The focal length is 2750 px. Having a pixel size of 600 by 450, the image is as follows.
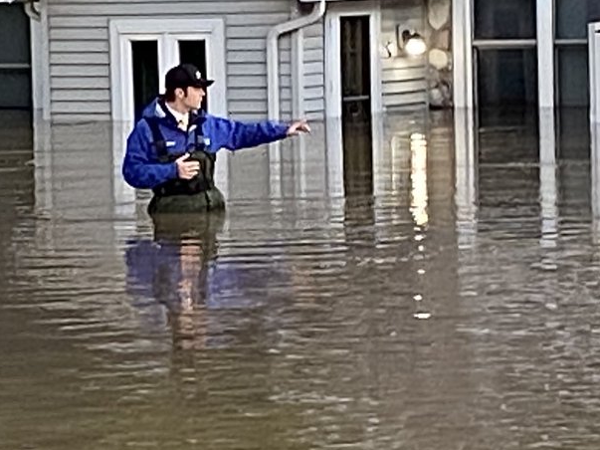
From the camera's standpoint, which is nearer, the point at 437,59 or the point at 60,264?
the point at 60,264

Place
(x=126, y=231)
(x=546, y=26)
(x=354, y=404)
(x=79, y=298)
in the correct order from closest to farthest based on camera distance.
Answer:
(x=354, y=404) → (x=79, y=298) → (x=126, y=231) → (x=546, y=26)

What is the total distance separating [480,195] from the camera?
22.0 metres

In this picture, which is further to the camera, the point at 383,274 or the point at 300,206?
the point at 300,206

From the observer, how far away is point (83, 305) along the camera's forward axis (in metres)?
15.0

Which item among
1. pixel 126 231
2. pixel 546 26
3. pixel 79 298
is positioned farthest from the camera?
pixel 546 26

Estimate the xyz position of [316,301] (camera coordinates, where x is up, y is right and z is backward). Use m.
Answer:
(-0.41, 0.09, -14.98)

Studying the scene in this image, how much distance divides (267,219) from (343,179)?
4043mm

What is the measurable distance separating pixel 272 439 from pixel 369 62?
25.3 meters

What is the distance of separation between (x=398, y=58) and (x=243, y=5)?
2904 mm

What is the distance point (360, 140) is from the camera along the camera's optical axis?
30017mm

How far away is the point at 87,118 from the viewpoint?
116 ft

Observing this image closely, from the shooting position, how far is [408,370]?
12.4 m

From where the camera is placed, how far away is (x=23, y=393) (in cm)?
1194

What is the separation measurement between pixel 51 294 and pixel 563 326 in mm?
3245

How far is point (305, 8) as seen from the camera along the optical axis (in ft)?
111

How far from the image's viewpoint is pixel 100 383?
39.9 ft

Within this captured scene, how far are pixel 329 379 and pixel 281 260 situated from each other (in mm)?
4966

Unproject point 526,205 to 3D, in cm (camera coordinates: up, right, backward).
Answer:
(15, 172, -2091)

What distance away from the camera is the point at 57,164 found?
26743mm

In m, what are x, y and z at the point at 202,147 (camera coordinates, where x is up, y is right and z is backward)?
(0.55, -0.69, -19.46)

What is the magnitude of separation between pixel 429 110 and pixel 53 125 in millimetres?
5356

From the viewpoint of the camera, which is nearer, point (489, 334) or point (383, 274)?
point (489, 334)
